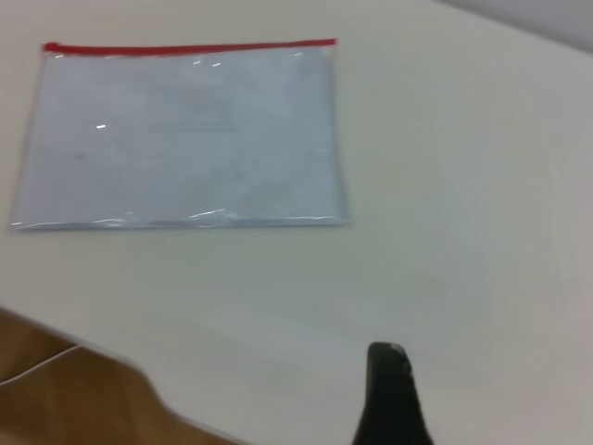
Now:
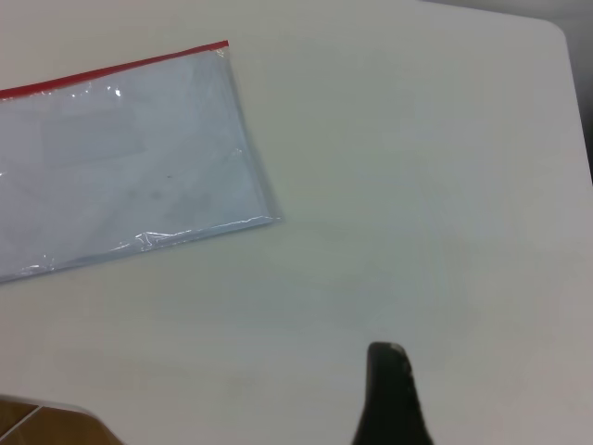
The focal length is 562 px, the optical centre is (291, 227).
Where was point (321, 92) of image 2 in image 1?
[415, 108]
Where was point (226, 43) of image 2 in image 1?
[335, 41]
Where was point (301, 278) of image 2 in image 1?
[359, 285]
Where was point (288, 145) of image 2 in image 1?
[373, 153]
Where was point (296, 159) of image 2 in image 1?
[377, 169]
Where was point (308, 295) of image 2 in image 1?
[362, 303]
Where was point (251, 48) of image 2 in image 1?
[356, 52]
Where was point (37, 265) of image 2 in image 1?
[121, 219]
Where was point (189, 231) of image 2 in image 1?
[263, 216]
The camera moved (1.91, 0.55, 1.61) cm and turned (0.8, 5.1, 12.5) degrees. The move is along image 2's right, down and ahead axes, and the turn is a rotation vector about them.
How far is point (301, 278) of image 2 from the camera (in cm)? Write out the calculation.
Match in image 1: (359, 285)
Lens distortion: small
Corrected for the turn = (359, 285) rotated by (-0.8, -5.1, -12.5) degrees = (321, 282)
Parallax in x = 321 − 301 = 20 px
Pixels from centre = 321 − 291 = 30 px
Depth = (focal length × move right − pixels from centre × move ahead) / parallax = (562 × 1.91 − 30 × 1.61) / 20 = (1073.42 − 48.3) / 20 = 1025.12 / 20 = 51.3 cm
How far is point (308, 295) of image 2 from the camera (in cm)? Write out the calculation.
Match in image 1: (362, 303)
Lens distortion: small
Corrected for the turn = (362, 303) rotated by (-0.8, -5.1, -12.5) degrees = (328, 299)
Parallax in x = 328 − 308 = 20 px
Pixels from centre = 328 − 291 = 37 px
Depth = (focal length × move right − pixels from centre × move ahead) / parallax = (562 × 1.91 − 37 × 1.61) / 20 = (1073.42 − 59.57) / 20 = 1013.85 / 20 = 50.7 cm
